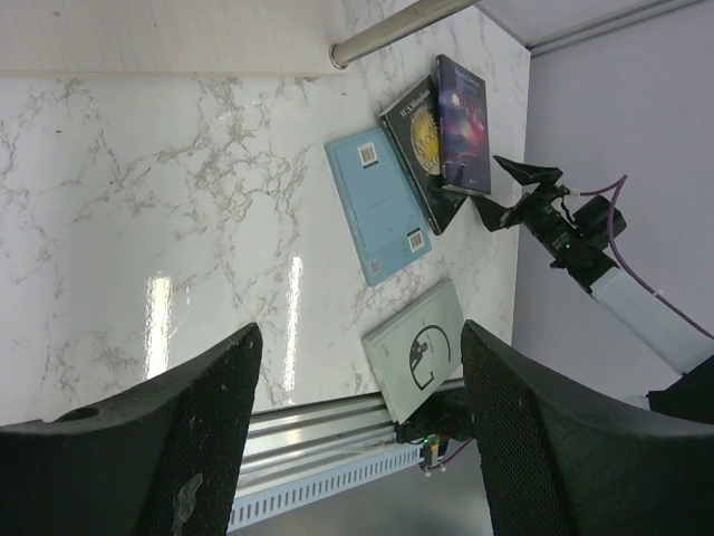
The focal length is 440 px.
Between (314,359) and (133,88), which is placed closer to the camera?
(133,88)

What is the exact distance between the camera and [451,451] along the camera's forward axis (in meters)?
0.82

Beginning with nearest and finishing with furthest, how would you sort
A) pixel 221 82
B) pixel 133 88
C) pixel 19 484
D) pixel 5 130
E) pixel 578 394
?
pixel 19 484
pixel 578 394
pixel 5 130
pixel 133 88
pixel 221 82

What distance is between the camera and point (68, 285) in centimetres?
40.7

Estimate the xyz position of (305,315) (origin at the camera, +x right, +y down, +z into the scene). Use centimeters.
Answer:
(-7.8, 6.1, 58.8)

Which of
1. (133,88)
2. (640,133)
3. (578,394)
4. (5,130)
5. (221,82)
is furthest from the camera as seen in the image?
(640,133)

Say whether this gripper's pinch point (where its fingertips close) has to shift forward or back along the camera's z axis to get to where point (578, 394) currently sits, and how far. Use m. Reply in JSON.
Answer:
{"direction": "back", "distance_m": 0.067}

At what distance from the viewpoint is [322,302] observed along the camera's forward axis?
60.7 centimetres

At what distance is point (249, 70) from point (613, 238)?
0.58 meters

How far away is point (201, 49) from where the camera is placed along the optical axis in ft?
1.37

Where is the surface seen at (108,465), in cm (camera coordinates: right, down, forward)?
(-3.5, 2.7, 6.0)

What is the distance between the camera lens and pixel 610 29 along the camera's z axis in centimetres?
86.6

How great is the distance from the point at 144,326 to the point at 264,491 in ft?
0.87

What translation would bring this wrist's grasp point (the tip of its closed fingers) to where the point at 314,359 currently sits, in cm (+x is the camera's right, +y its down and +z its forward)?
(-6.6, 10.3, 45.2)

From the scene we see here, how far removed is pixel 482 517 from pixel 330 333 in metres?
0.59

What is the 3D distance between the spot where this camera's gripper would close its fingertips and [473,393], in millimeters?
44

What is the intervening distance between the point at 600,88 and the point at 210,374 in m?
1.02

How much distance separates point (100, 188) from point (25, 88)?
0.10m

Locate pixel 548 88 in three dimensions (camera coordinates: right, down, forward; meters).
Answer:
(0.411, -0.403, 0.963)

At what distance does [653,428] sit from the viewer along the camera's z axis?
2.26 inches

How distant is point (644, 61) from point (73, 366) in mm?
1039

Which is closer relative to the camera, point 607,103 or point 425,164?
point 425,164

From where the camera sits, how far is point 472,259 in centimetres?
84.2

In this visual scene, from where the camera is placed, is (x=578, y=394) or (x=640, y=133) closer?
(x=578, y=394)

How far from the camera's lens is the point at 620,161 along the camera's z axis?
2.795ft

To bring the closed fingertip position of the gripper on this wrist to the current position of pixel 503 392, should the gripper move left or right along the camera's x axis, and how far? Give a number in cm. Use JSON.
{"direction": "right", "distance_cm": 3.3}

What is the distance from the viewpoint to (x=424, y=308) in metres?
0.72
